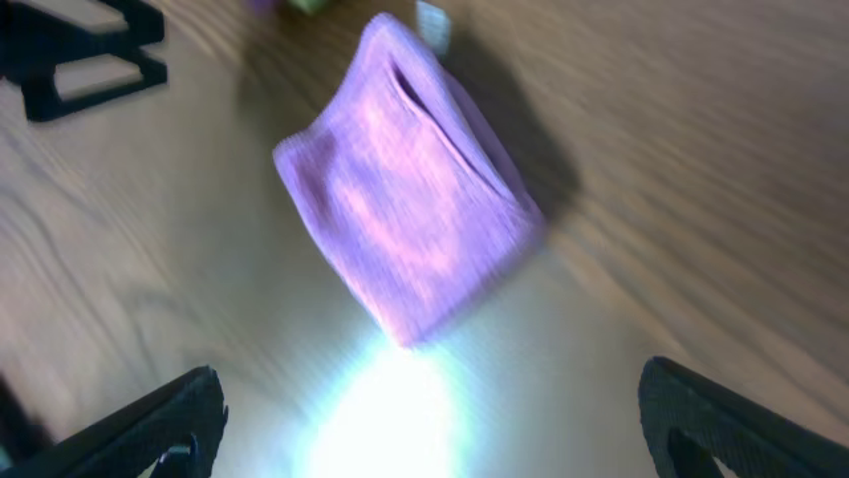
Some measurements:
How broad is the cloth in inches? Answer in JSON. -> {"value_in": 4.8}
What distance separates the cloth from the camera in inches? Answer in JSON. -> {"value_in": 9.0}
